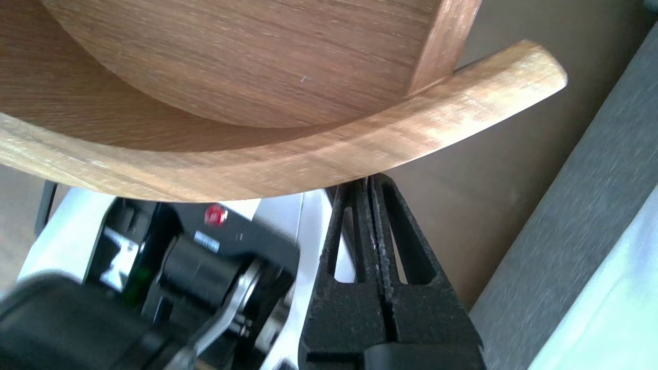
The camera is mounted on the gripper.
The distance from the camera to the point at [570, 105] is 63.3 cm.
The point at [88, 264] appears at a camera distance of 55.2 cm.
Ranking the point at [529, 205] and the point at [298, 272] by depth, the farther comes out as the point at [529, 205].
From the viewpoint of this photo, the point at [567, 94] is 63.3 cm away.
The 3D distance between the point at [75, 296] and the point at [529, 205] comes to 75.8 cm.
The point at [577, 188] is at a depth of 47.7 cm.
